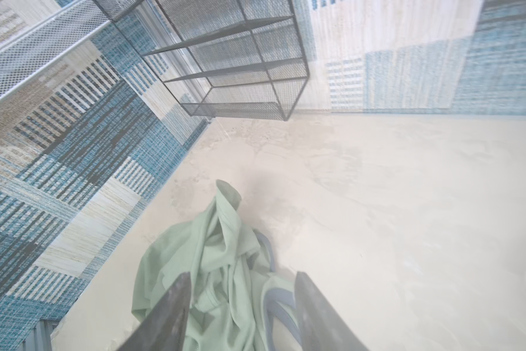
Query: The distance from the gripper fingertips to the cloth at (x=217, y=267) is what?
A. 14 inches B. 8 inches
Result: B
